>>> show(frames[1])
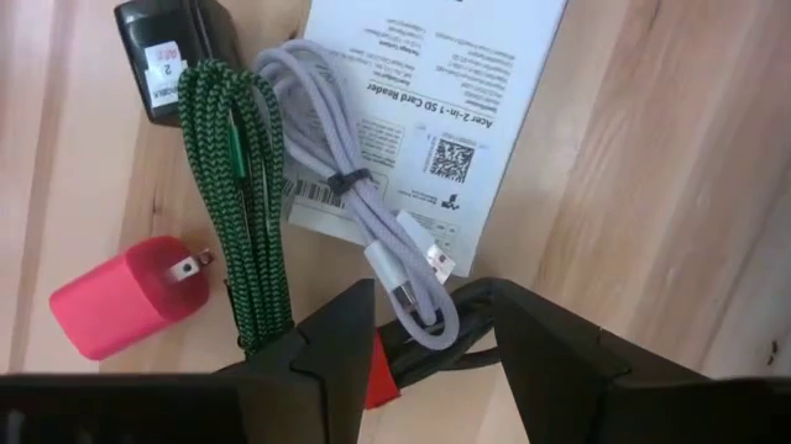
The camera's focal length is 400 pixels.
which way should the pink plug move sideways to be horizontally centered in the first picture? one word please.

right

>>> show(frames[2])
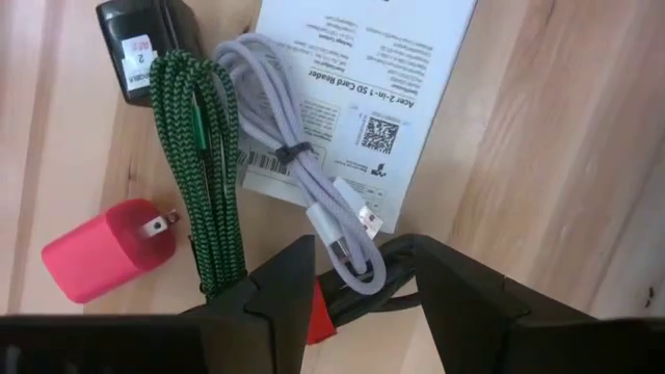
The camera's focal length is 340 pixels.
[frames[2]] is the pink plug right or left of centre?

left

